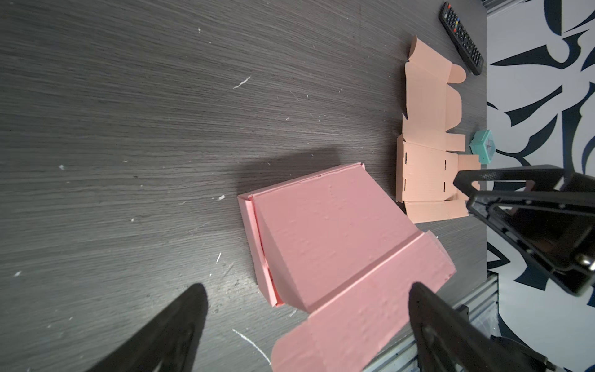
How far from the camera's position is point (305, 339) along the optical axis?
0.130 meters

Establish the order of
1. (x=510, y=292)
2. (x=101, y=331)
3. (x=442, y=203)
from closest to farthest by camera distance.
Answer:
(x=101, y=331)
(x=442, y=203)
(x=510, y=292)

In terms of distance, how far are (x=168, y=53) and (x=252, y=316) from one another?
263mm

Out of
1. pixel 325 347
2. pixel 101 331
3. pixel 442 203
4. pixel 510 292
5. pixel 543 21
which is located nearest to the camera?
pixel 325 347

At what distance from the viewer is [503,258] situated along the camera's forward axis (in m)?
0.601

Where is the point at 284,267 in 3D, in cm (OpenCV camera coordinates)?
(-1.5, 6.4, 15.8)

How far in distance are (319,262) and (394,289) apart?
0.200 ft

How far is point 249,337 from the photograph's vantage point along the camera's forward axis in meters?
0.231

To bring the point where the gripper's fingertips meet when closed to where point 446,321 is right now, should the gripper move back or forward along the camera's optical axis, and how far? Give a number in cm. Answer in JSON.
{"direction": "back", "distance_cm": 2.4}

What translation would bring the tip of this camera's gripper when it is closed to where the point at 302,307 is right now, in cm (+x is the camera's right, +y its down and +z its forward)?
(-0.1, 3.4, 5.1)

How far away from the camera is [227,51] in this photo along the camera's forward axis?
0.708ft

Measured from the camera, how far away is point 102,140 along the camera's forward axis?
16.7cm

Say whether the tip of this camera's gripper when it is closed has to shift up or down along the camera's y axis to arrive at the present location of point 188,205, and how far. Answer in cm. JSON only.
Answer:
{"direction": "up", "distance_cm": 2.6}

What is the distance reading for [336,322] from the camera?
138mm

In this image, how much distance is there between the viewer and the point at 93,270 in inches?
6.49

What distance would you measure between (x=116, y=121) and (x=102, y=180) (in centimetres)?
4.7

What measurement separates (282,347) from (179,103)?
204mm

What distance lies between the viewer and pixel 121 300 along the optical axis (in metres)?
0.174

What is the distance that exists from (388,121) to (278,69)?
0.204 metres

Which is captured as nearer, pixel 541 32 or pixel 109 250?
pixel 109 250

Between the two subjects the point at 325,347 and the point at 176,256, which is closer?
the point at 325,347

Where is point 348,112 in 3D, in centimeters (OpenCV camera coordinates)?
(6.3, -8.9, 30.5)

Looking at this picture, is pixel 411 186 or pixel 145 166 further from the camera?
pixel 411 186

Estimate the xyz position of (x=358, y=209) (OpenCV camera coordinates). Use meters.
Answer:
(0.054, 0.029, 0.210)

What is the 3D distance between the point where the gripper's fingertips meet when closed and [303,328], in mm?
56

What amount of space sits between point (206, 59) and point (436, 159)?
1.436 feet

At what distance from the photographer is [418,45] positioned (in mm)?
378
